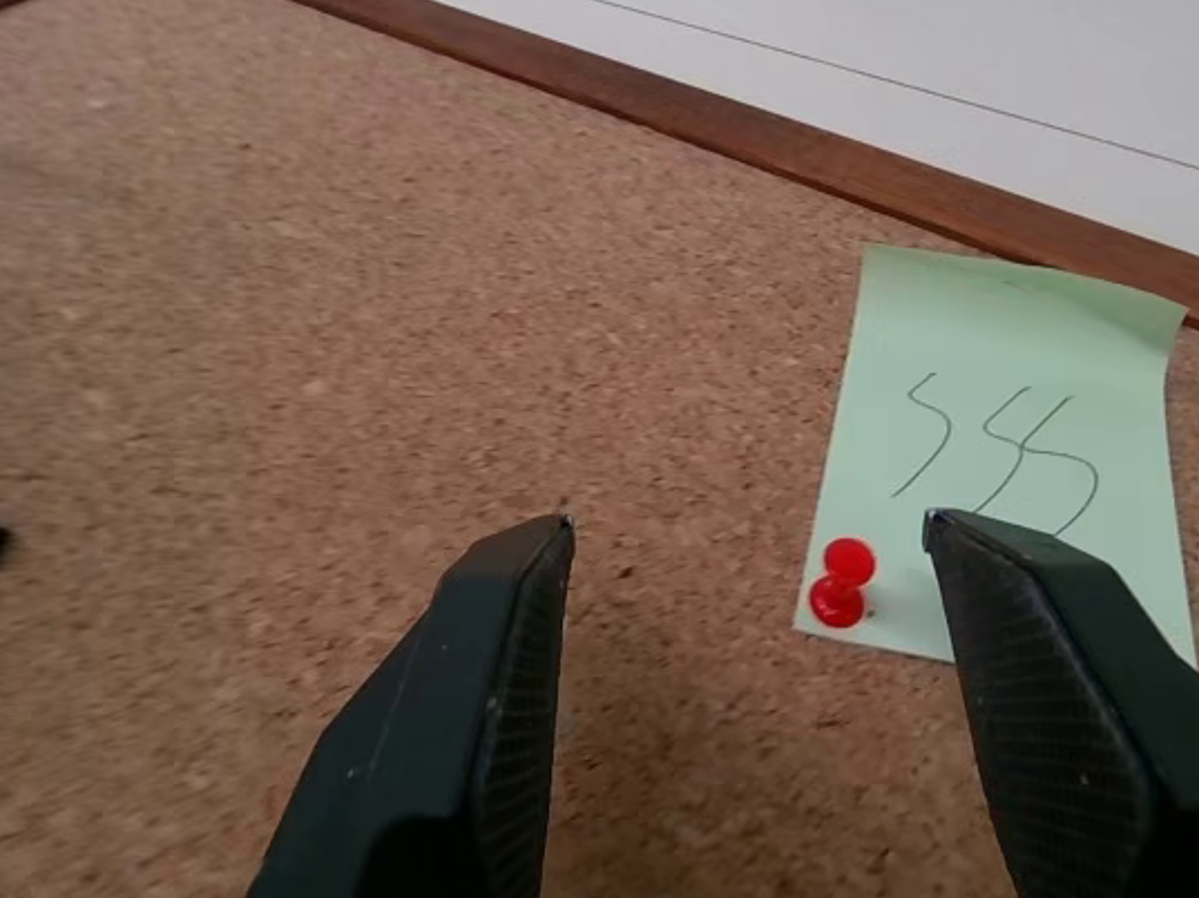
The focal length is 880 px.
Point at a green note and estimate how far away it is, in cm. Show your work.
Position in the image: (1010, 452)
Edges: (831, 441), (1173, 493)
Size in pixels = √((1173 − 831)² + (493 − 441)²) = 346 px
Actual size ≈ 5.1 cm
Distance = focal length × actual size ÷ size in pixels = 880 × 5.1 ÷ 346 = 13.0 cm
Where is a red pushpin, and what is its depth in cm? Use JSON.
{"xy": [842, 579], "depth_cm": 10.9}
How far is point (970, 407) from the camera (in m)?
0.141
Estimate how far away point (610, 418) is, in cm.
14.0
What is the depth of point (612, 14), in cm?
26.6
